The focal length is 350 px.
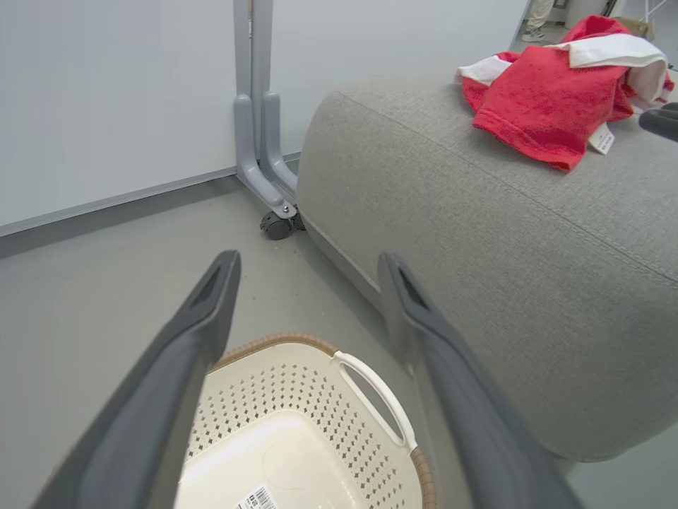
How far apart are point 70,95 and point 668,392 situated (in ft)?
2.617

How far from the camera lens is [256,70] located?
0.664 meters

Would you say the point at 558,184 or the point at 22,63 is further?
the point at 22,63

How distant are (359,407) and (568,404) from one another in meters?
0.198

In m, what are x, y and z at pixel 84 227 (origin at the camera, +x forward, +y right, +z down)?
(0.650, -0.522, -0.054)

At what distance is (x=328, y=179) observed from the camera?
1.721 ft

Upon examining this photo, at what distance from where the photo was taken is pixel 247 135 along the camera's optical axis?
72.0cm

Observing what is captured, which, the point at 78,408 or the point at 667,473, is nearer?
the point at 78,408

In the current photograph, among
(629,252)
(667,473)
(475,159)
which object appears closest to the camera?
(629,252)

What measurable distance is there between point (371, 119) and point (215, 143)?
1.279 ft

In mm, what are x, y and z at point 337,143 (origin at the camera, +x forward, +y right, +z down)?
(491, -2, -159)

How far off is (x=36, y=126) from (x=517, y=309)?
2.291 feet

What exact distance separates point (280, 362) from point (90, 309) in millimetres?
364

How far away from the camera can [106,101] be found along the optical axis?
1.701 feet

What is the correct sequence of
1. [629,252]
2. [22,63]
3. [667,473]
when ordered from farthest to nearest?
[667,473] → [22,63] → [629,252]

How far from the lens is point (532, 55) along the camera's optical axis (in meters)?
0.360

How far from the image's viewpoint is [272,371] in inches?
15.90

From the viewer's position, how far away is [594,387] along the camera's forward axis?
328 millimetres

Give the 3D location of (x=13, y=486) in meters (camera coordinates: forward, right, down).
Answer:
(0.347, -0.373, 0.271)

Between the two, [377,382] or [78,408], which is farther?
[78,408]

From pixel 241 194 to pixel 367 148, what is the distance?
17.87 inches

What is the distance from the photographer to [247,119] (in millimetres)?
698

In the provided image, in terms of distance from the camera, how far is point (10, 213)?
51.4cm
